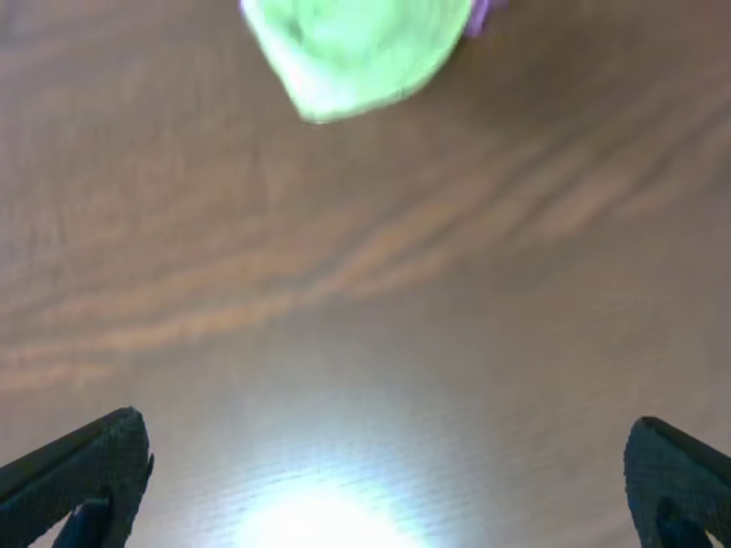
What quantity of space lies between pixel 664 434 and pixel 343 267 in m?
0.216

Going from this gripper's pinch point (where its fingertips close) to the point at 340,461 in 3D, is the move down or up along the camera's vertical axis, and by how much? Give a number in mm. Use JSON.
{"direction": "down", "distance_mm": 72}

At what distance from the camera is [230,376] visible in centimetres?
29.6

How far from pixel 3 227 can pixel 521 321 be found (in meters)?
0.335

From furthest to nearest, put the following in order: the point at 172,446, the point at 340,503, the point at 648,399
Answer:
the point at 172,446
the point at 340,503
the point at 648,399

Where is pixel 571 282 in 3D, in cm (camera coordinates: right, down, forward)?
(11.1, 0.4, 26.2)

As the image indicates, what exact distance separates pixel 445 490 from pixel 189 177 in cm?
23.7

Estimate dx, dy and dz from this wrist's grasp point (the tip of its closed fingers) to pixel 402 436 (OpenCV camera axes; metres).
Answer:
(0.018, 0.056, 0.180)

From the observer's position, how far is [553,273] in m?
0.264

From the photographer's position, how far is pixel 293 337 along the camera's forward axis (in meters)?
0.290

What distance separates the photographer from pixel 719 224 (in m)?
0.249

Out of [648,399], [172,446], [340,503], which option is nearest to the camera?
[648,399]

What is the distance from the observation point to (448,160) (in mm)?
278

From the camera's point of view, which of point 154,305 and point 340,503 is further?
point 154,305

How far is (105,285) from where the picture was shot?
315mm

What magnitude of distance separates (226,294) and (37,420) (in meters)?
0.151

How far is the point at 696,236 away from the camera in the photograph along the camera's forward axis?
0.251m

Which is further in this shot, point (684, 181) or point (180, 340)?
point (180, 340)

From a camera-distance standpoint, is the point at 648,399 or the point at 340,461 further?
the point at 340,461

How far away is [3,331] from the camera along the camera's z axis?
32.8 cm

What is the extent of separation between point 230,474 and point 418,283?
0.157 meters

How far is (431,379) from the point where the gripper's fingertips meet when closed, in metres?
0.183

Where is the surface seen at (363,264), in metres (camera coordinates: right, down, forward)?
(-0.001, -0.006, 0.284)

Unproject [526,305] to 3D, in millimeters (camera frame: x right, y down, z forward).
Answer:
(88, 17, 266)

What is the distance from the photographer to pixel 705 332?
248 millimetres

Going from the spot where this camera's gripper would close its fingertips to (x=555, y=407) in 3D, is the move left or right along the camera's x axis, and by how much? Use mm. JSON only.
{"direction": "right", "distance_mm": 98}

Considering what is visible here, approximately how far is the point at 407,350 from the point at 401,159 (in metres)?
0.109
